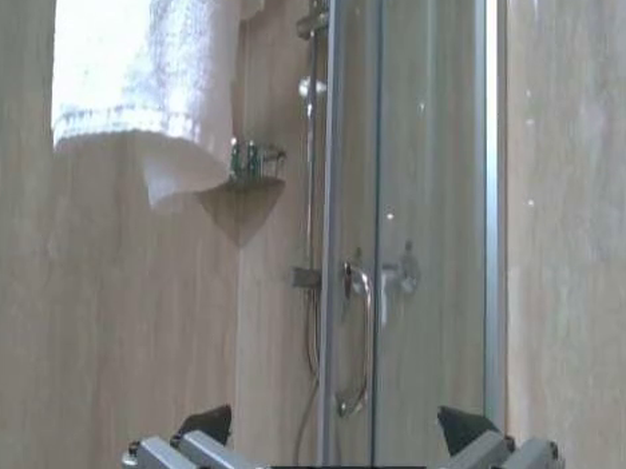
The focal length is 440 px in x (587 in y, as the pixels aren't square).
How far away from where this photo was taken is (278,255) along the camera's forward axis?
132.5cm

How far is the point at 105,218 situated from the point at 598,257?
112.6 centimetres

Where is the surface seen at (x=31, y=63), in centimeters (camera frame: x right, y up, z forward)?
(-67.3, 30.5, 106.0)

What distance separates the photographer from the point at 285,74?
1.355 metres

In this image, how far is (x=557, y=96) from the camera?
818 mm

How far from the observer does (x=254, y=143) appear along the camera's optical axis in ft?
4.396

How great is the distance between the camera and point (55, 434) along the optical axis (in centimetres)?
104.4

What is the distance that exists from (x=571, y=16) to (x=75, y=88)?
823 millimetres

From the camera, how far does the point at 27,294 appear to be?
1.023 meters

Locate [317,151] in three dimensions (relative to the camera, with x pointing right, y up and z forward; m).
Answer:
(0.013, 0.169, 1.215)

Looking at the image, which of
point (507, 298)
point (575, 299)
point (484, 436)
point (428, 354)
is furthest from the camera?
point (428, 354)

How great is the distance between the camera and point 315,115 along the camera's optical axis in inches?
48.39

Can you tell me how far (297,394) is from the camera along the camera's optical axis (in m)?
1.212

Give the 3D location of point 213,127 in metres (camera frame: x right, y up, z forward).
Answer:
(-0.087, 0.070, 0.386)

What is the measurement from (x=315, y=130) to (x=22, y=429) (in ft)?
3.008

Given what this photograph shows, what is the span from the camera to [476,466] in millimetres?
138

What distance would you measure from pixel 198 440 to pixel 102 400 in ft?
3.737

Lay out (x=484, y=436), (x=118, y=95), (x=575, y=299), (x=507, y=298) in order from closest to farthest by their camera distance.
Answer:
(x=484, y=436) → (x=118, y=95) → (x=575, y=299) → (x=507, y=298)

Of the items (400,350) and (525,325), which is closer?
(525,325)

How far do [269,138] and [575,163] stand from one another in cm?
85.7

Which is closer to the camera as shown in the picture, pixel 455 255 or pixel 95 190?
pixel 455 255

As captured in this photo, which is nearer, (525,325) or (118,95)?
(118,95)

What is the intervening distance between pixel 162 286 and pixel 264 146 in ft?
1.420
